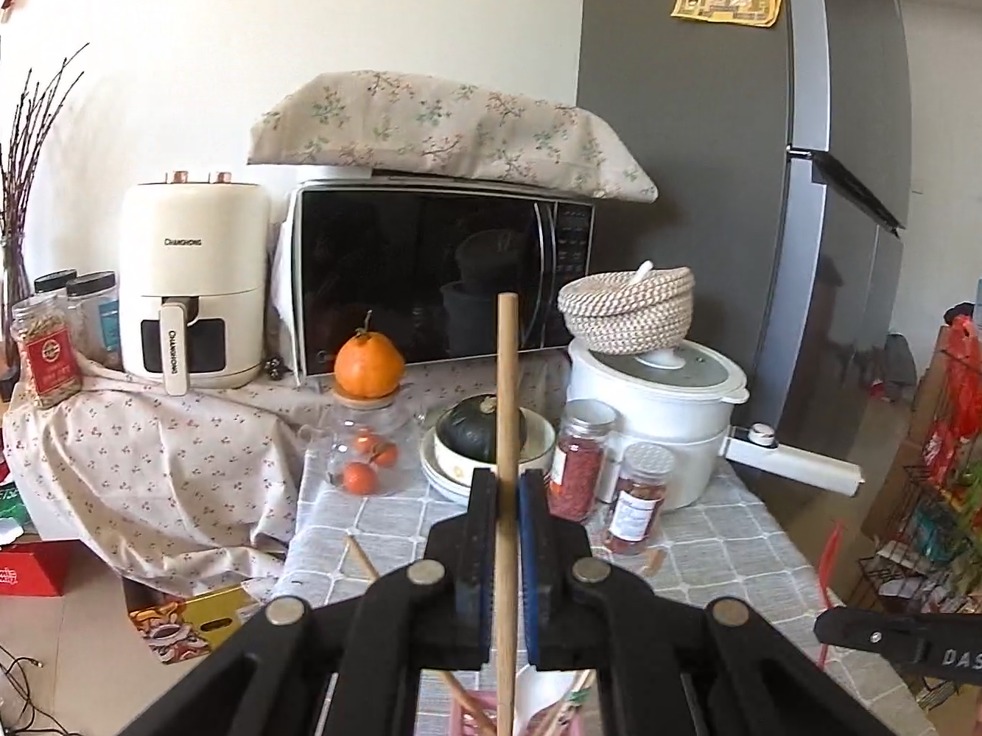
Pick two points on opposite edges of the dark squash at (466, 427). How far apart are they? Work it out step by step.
Real size: about 7.4 cm
Opposite edges: (466, 398), (466, 457)
Size in the image = 457 - 398 = 59 px
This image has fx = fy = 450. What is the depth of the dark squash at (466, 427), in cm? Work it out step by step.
Depth = focal length * real size / size in the image = 450 * 7.4 / 59 = 56.4 cm
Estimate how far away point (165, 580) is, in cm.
47.2
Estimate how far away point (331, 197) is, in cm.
48.3
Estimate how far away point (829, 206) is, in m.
0.51
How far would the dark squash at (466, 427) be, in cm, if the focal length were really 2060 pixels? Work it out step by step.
Depth = focal length * real size / size in the image = 2060 * 7.4 / 59 = 258.4 cm
